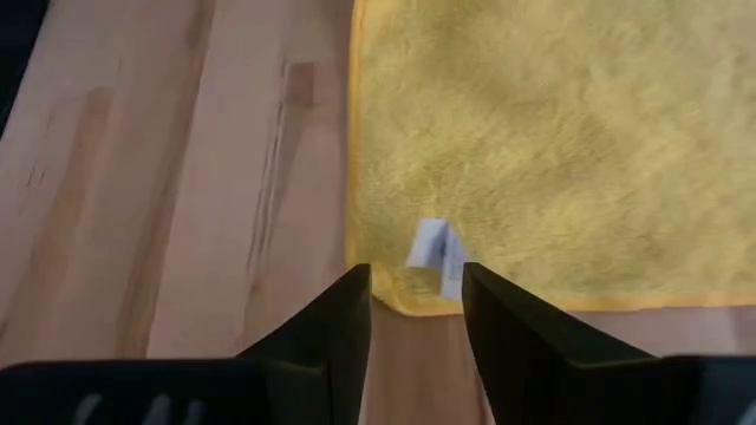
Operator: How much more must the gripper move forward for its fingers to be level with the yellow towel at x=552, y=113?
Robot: Around 7.5 centimeters forward.
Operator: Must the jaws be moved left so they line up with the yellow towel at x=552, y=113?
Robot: no
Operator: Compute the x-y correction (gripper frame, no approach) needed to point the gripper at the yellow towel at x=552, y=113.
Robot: Shift 6.4 centimeters right and 3.8 centimeters up.
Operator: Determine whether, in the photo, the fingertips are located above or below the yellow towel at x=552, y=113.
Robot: In the photo, the fingertips are below the yellow towel at x=552, y=113.
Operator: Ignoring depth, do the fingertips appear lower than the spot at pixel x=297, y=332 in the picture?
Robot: No.
